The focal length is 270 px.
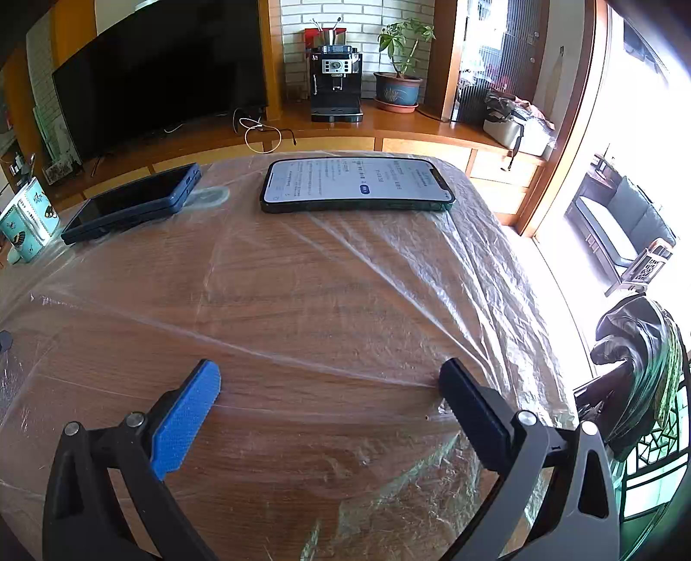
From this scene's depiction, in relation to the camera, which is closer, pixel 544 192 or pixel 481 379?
pixel 481 379

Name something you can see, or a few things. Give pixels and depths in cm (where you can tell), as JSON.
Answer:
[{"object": "lit phone", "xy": [359, 186], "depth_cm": 18.5}, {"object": "dark bag", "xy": [635, 358]}]

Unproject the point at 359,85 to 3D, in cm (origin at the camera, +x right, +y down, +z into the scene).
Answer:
(11.8, -88.4, 88.5)

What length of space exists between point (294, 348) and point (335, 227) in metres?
0.08

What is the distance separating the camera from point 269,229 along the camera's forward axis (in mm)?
167

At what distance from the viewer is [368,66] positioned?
1.06 metres

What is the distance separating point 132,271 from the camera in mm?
149

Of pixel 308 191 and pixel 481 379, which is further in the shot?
pixel 308 191

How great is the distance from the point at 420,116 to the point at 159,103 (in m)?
1.34

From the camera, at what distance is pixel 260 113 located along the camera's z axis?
102.3 cm

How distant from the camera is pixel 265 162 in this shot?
0.719ft

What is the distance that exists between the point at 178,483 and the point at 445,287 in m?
0.17

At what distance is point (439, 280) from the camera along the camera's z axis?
144 mm

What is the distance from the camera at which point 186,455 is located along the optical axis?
0.09 metres

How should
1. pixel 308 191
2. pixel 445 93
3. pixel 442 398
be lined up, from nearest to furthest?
pixel 442 398 < pixel 308 191 < pixel 445 93

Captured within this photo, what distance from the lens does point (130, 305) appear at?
134mm

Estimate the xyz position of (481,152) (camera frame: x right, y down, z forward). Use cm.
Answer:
(71.0, -65.7, 98.3)
